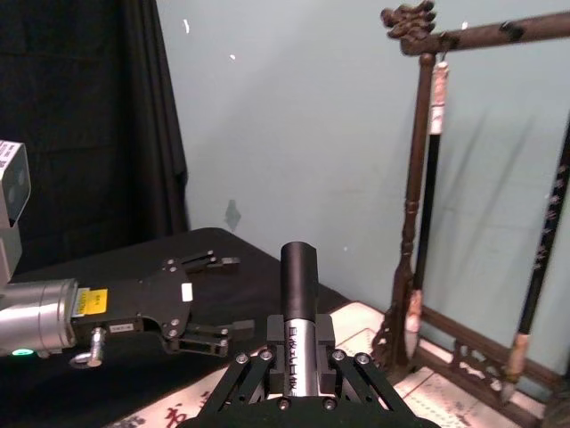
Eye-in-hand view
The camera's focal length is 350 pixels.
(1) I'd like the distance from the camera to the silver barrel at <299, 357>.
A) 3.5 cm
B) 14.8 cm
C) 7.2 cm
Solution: B
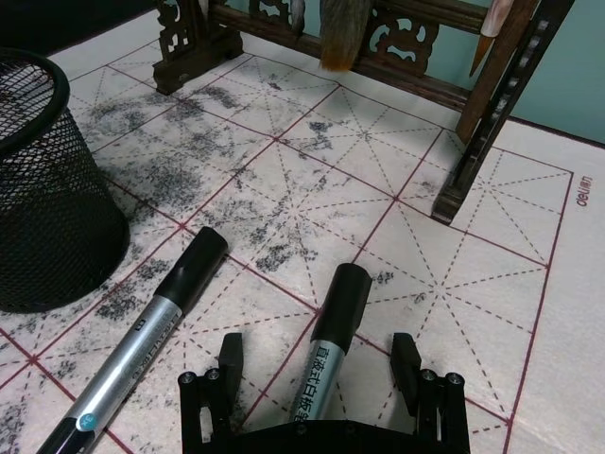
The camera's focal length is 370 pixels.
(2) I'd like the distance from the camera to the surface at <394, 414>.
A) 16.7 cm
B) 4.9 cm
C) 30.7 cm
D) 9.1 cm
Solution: A
